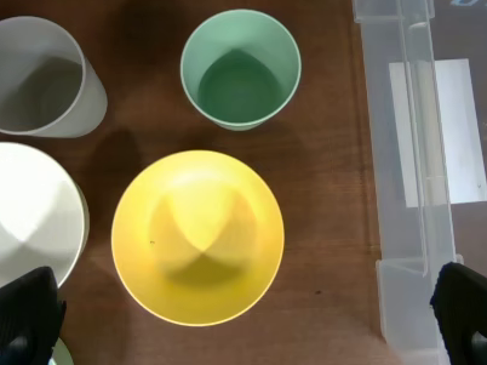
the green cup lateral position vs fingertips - Left 0.3 inches
